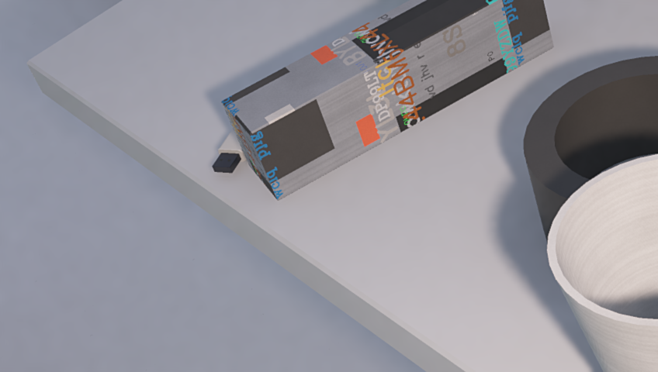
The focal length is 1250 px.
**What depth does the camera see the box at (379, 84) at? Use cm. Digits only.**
66

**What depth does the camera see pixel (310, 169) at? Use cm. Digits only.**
66

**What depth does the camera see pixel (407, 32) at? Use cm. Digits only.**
66

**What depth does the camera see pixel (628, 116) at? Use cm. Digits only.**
59

